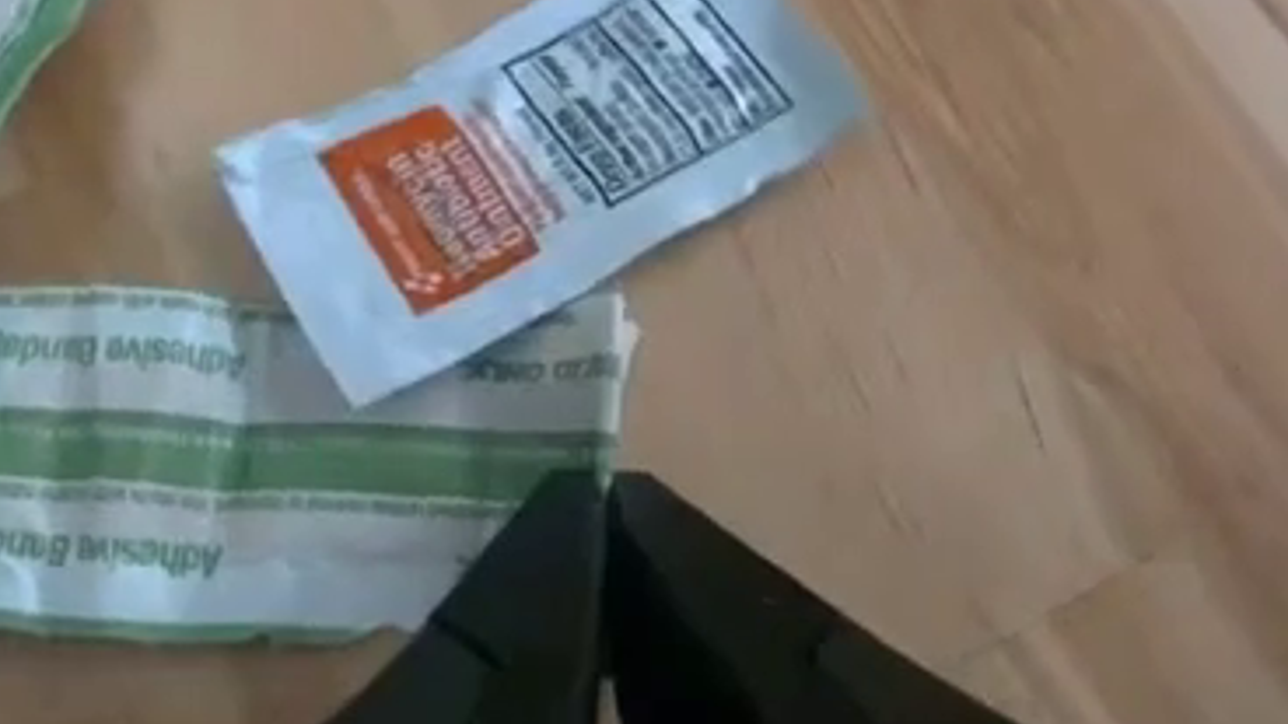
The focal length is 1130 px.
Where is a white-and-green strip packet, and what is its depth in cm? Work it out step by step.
Pixel: (145, 484)
Edges: (242, 636), (247, 311)
Size in the image = sqrt((247 - 242)^2 + (636 - 311)^2) = 325 px
Real size: about 2.9 cm
Depth = focal length * real size / size in the image = 1130 * 2.9 / 325 = 10.1 cm
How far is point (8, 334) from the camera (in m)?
0.102
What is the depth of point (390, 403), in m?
0.103
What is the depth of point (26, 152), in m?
0.107
